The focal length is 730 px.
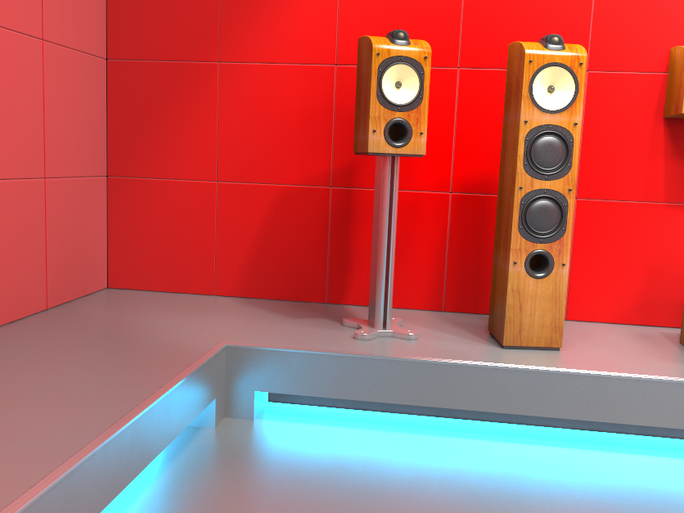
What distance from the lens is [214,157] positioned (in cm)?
312

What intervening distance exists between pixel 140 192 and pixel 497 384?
179cm

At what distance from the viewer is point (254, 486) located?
1.91 meters

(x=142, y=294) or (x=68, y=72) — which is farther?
(x=142, y=294)

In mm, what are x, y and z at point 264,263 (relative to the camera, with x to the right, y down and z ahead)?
(-335, 29, 3142)

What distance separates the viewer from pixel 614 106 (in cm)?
286

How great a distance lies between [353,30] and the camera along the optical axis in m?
2.97

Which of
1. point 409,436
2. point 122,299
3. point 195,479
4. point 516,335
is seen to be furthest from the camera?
point 122,299

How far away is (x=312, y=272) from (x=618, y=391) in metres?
1.37

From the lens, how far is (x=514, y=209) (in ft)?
7.90

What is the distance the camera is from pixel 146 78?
3.12m

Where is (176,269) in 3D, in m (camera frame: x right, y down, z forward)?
(-0.73, 0.06, 3.20)

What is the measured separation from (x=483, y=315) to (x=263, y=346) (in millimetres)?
1073

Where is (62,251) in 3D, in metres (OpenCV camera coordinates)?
(-1.10, -0.02, 2.86)

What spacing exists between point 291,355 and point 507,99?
116cm

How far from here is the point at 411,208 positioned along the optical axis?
302 cm

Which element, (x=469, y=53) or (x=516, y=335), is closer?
(x=516, y=335)

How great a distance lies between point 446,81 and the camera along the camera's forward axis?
294cm

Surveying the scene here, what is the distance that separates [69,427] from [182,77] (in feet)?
6.15

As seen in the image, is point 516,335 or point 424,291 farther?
point 424,291

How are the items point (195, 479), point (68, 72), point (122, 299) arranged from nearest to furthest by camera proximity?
point (195, 479), point (68, 72), point (122, 299)

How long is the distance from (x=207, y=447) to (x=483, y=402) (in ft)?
2.83

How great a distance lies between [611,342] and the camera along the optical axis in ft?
8.65
